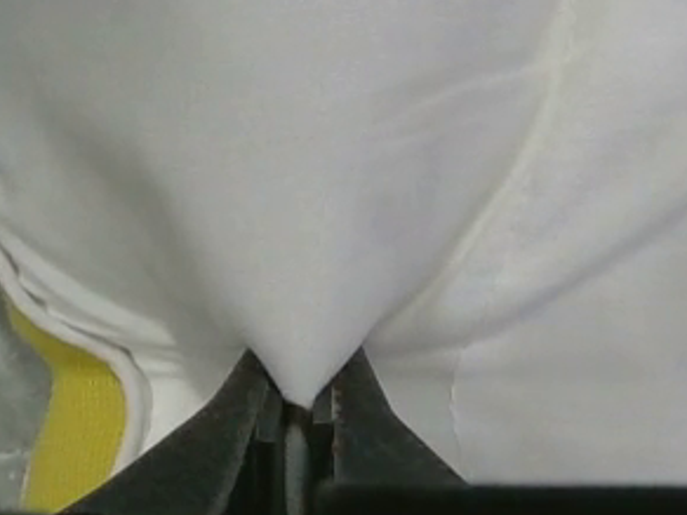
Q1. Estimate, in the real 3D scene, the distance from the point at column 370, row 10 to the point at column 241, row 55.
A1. 1.9 cm

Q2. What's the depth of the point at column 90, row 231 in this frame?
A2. 13.7 cm

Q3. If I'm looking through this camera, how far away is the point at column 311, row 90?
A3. 12.3 cm

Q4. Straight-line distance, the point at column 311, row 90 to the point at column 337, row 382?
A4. 3.9 cm

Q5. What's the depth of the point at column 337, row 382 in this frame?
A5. 12.0 cm

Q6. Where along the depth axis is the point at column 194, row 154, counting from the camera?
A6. 12.2 cm

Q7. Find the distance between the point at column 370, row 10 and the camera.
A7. 12.4 cm

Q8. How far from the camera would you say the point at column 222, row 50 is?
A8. 12.0 cm

